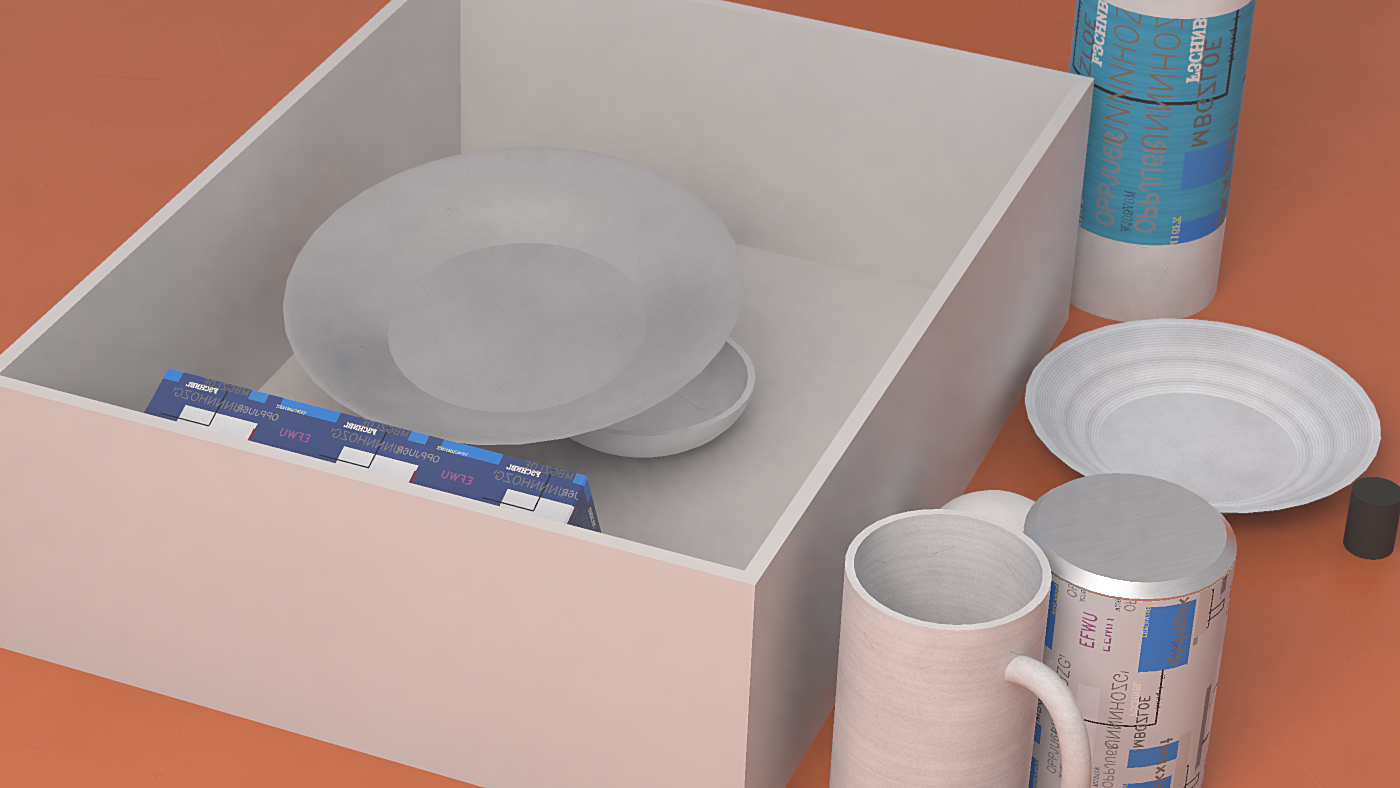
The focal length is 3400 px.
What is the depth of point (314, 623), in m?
1.215
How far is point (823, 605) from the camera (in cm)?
122.1
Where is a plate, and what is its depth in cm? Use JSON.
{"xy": [1205, 412], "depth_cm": 144.1}
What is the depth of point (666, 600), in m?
1.147
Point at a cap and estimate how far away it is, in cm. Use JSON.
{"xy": [1372, 518], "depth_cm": 135.1}
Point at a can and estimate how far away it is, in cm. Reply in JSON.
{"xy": [1133, 625], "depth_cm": 116.0}
